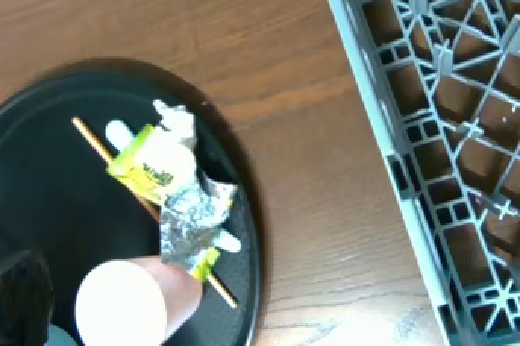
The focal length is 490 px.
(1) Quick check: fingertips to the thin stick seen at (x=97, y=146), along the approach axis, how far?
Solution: around 345 mm
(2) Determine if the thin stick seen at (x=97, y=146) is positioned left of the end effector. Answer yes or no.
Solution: yes
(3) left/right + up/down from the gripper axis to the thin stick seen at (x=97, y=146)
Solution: left: 199 mm, then down: 160 mm
